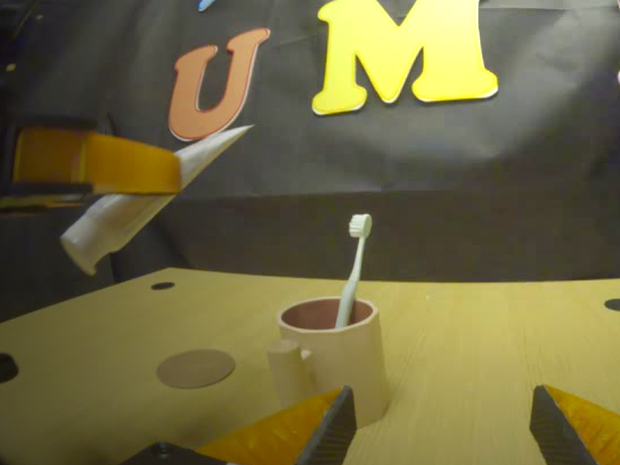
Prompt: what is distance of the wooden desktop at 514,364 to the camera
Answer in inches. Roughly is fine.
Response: 12

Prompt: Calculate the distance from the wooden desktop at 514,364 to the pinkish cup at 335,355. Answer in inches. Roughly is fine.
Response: 8

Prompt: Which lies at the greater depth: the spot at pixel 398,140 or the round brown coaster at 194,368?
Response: spot at pixel 398,140

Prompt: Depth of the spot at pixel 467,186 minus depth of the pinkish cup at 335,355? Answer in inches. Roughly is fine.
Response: 13

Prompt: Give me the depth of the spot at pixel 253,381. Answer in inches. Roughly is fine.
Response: 14

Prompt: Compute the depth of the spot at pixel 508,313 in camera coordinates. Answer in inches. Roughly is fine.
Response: 17

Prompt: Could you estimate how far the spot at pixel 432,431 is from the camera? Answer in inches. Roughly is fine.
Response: 9

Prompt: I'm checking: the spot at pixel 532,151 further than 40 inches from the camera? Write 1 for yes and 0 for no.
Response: 0

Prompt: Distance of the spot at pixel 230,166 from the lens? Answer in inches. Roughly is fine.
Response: 30

